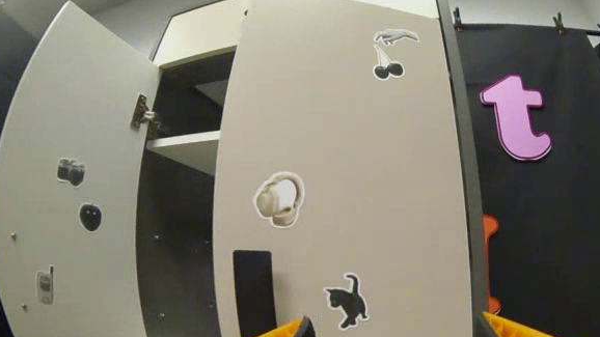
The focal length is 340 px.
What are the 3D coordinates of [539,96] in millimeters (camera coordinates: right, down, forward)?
(689, -246, 769)

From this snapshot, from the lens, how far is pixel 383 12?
45.8 cm

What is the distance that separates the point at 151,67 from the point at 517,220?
3.027 feet

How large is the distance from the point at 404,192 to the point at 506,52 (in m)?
0.850

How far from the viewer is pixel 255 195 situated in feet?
1.310

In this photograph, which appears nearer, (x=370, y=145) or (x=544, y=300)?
(x=370, y=145)

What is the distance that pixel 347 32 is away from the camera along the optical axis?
460 mm

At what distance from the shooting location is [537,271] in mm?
646

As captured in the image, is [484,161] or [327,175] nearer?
[327,175]

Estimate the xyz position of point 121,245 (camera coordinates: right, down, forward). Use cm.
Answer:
(-29.3, 13.3, 46.4)

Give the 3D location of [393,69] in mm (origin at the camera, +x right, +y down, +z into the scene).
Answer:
(121, -151, 415)

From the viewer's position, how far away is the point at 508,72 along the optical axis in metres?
0.828

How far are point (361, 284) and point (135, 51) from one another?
54.8 cm

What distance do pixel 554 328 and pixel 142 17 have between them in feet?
10.257

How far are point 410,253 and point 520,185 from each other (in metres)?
0.600

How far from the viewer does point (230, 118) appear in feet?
1.455

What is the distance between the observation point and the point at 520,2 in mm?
1367

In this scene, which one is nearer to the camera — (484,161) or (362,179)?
(362,179)

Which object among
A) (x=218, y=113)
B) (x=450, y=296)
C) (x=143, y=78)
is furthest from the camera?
(x=218, y=113)

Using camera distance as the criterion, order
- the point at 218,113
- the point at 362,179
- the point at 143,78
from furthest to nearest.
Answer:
1. the point at 218,113
2. the point at 143,78
3. the point at 362,179

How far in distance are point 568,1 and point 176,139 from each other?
219.2 centimetres

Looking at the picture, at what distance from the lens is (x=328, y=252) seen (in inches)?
14.13

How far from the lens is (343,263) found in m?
0.351
